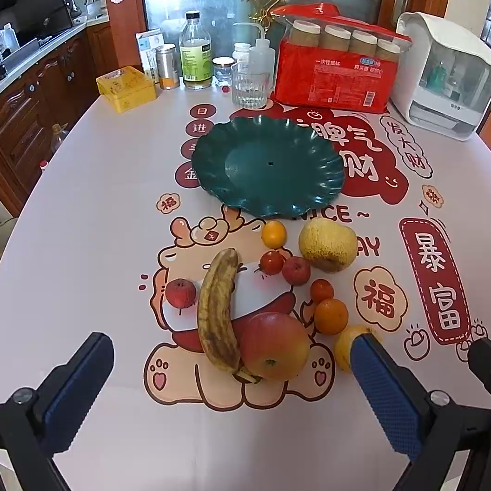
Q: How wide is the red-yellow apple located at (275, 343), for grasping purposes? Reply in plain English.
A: My estimate is 66 mm.
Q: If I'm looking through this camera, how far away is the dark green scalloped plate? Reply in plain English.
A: About 440 mm from the camera.
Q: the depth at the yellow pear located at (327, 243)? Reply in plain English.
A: I'd say 299 mm.
